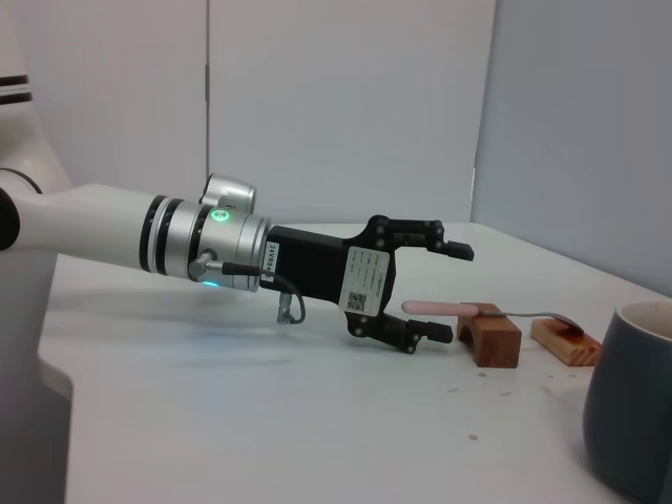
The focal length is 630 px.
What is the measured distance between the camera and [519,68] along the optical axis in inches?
34.66

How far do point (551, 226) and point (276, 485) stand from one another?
632 millimetres

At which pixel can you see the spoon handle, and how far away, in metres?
(436, 307), 0.462 metres

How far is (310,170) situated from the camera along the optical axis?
2.915 feet

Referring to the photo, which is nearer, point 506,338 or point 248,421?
point 248,421

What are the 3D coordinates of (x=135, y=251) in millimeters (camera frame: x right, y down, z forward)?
(-144, -1, 445)

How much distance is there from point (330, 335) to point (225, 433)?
0.537 feet

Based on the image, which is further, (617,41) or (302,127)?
(302,127)

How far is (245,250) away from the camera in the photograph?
0.447m

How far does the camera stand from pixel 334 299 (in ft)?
1.505

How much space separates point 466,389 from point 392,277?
9.2 centimetres

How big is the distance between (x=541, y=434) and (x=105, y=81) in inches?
25.50

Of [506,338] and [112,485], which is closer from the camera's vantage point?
[112,485]

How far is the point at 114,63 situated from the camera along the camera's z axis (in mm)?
772

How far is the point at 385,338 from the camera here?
0.471 metres

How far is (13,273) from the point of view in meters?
0.785

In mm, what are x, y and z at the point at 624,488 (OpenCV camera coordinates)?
(139, 117, 318)

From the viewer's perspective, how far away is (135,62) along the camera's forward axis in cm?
78.0
